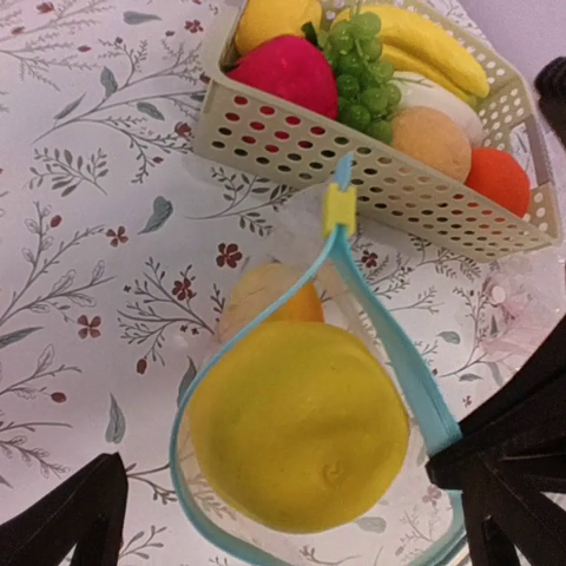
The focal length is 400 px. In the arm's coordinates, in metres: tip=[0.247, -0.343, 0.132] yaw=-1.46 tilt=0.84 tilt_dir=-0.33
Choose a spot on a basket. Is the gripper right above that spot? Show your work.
Basket: pixel (392, 177)
Spot straight below the gripper: (274, 472)
Error right in the image ≈ 0.098 m
Error up in the image ≈ 0.150 m
Image right, in the arm's axes = (cos(yaw), sin(yaw)) = (cos(-1.46), sin(-1.46)) = (0.111, -0.994)
Image up, in the arm's axes = (-sin(yaw), cos(yaw)) = (0.994, 0.111)
Move = error right × image right + error up × image up = 0.098 × (0.111, -0.994) + 0.150 × (0.994, 0.111) = (0.160, -0.081) m
Goal = tip + move = (0.247, -0.343) + (0.160, -0.081) = (0.407, -0.424) m
Distance to move = √(0.160² + (-0.081)²) = 0.179 m
Lined up (within 0.02 m)? 0.179 ≥ 0.02, so no
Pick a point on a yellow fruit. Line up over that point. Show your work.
Yellow fruit: pixel (297, 426)
Spot straight below the gripper: (274, 472)
Error right in the image ≈ 0.005 m
Error up in the image ≈ 0.014 m
Image right, in the arm's axes = (cos(yaw), sin(yaw)) = (cos(-1.46), sin(-1.46)) = (0.111, -0.994)
Image up, in the arm's axes = (-sin(yaw), cos(yaw)) = (0.994, 0.111)
Move = error right × image right + error up × image up = 0.005 × (0.111, -0.994) + 0.014 × (0.994, 0.111) = (0.014, -0.003) m
Goal = tip + move = (0.247, -0.343) + (0.014, -0.003) = (0.261, -0.346) m
Distance to move = √(0.014² + (-0.003)²) = 0.014 m
Lined up already (within 0.02 m)? 0.014 < 0.02, so yes
